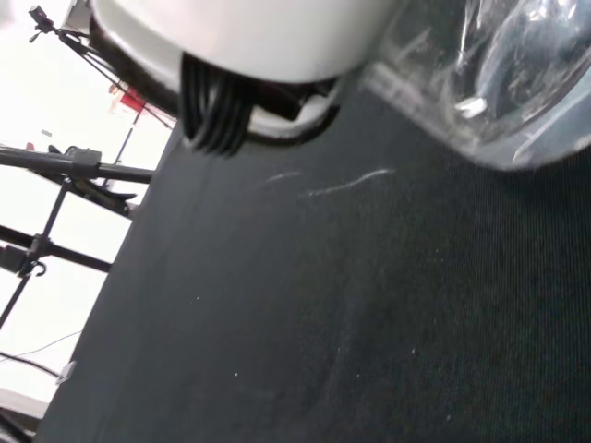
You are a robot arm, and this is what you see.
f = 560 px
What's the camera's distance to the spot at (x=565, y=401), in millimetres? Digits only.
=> 102
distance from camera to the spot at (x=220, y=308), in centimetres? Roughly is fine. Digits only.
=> 27
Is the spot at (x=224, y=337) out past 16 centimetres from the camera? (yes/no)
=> yes
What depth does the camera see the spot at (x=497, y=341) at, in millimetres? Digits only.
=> 121
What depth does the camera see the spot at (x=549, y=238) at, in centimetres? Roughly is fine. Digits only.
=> 12
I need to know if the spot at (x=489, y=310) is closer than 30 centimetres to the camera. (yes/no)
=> yes
